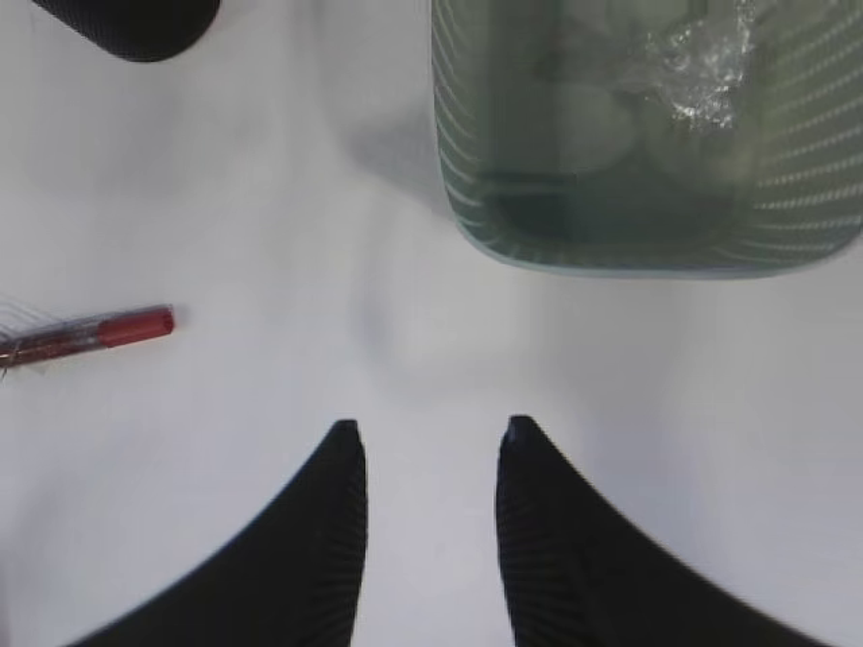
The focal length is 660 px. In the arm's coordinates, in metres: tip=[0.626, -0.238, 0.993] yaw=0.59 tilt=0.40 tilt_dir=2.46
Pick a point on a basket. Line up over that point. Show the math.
Basket: pixel (646, 134)
Spot straight below the gripper: (470, 334)
Error right in the picture ≈ 0.081 m
Error up in the picture ≈ 0.095 m
Picture right, in the arm's axes = (cos(yaw), sin(yaw)) = (cos(0.59), sin(0.59)) = (0.831, 0.556)
Picture up, in the arm's axes = (-sin(yaw), cos(yaw)) = (-0.556, 0.831)
Move = error right × picture right + error up × picture up = 0.081 × (0.831, 0.556) + 0.095 × (-0.556, 0.831) = (0.014, 0.124) m
Target = tip + move = (0.626, -0.238) + (0.014, 0.124) = (0.640, -0.114) m
Distance to move = √(0.014² + 0.124²) = 0.125 m
Already lined up (within 0.02 m)? 0.125 ≥ 0.02, so no
